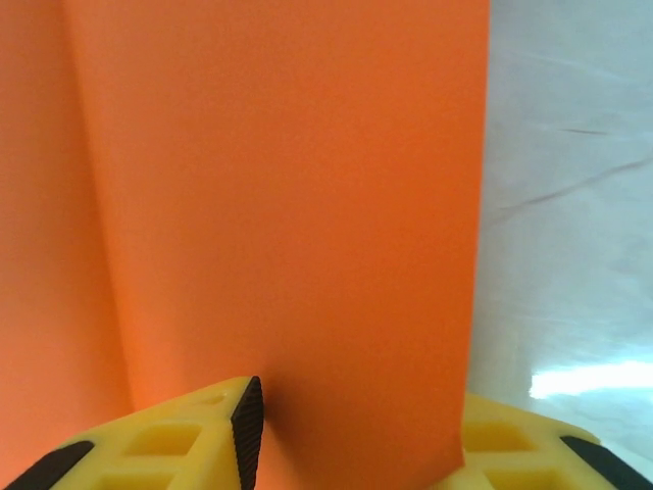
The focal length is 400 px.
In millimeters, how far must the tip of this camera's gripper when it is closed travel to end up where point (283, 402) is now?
11

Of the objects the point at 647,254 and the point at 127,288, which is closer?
the point at 647,254

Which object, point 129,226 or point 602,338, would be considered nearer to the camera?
point 602,338

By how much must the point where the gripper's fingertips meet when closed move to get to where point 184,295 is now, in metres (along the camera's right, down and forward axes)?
(-0.036, -0.022, 0.012)

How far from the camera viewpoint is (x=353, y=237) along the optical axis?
0.087m

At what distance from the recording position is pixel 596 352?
0.082 metres

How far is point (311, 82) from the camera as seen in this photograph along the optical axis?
8.5cm

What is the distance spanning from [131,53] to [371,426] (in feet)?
0.342

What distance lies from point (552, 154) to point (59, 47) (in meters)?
0.123

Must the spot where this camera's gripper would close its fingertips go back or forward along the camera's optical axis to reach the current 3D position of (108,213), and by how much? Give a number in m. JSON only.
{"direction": "forward", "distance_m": 0.019}

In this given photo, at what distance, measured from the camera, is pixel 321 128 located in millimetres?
86

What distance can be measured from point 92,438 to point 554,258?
9.1 centimetres

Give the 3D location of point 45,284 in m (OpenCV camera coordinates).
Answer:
(-0.081, 0.011, 0.117)

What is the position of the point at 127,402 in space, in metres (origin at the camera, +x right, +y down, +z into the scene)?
(-0.059, 0.048, 0.121)

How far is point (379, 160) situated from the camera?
0.083m

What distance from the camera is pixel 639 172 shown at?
0.075 m

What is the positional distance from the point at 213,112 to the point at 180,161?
0.015 meters

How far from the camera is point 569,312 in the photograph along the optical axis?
0.082 m

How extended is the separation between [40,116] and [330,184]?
85 millimetres

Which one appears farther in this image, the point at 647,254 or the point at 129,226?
the point at 129,226

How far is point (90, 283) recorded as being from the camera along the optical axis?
11.7 centimetres

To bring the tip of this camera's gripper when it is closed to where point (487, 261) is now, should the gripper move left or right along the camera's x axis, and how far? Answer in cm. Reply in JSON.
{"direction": "right", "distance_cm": 3.4}

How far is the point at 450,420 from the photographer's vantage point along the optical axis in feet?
0.226

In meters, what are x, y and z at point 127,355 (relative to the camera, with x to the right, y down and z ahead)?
(-0.058, 0.033, 0.119)

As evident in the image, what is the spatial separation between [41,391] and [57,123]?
0.263 ft
